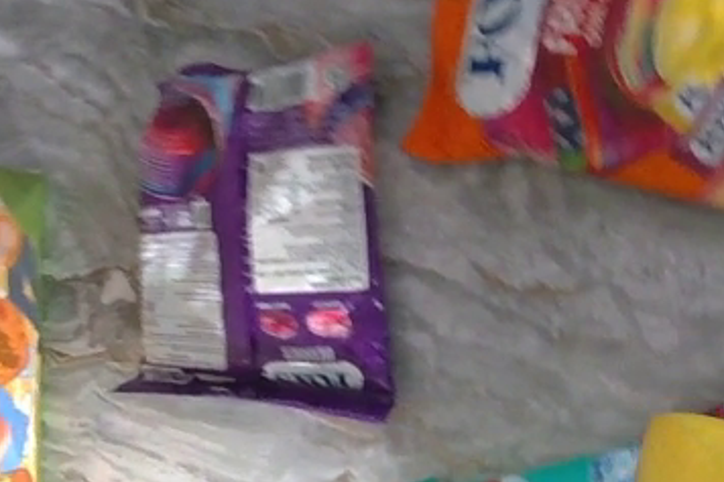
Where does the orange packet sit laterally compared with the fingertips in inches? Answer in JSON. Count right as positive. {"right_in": 5.0}
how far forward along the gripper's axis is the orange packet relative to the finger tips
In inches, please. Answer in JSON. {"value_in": 7.9}
